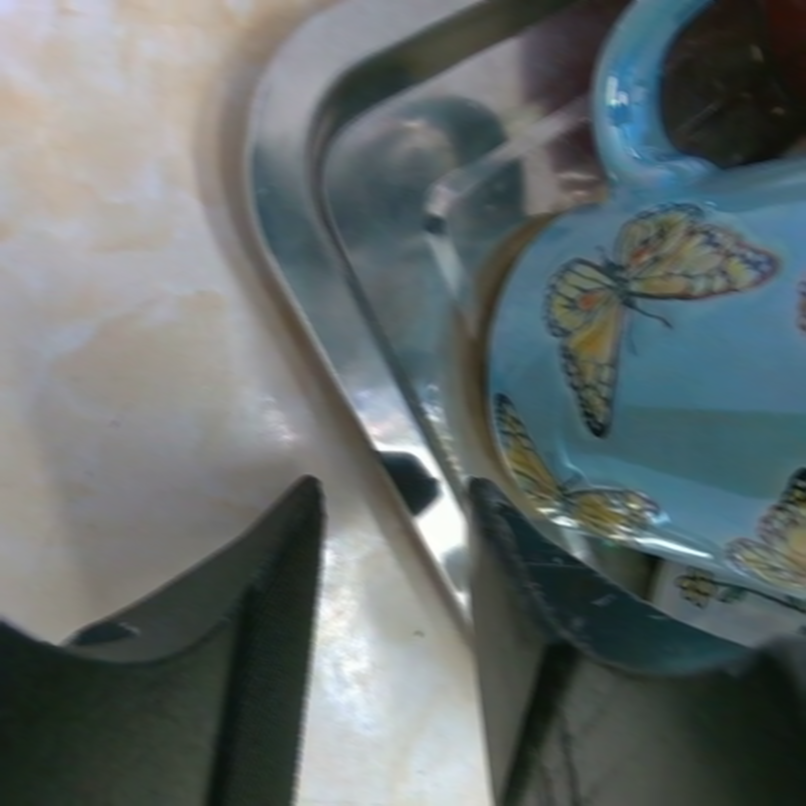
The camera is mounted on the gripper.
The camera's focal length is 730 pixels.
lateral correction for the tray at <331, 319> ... left
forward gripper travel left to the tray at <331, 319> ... 2.8 centimeters
